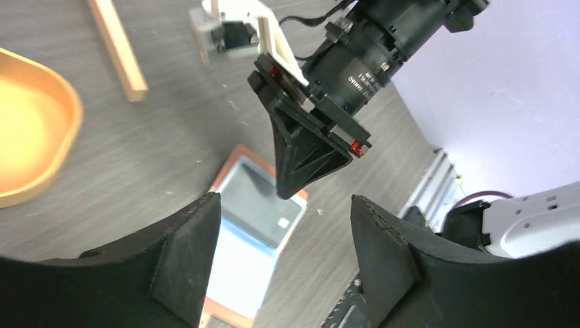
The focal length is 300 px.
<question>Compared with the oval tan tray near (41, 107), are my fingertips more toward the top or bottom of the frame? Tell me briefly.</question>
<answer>The fingertips are closer to the bottom edge than the oval tan tray near (41, 107).</answer>
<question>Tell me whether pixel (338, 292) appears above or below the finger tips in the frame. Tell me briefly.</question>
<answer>In the frame, pixel (338, 292) is below the finger tips.</answer>
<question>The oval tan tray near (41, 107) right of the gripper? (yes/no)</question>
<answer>No.</answer>
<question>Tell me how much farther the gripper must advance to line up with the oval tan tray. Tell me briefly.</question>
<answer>4.1 in or so.</answer>
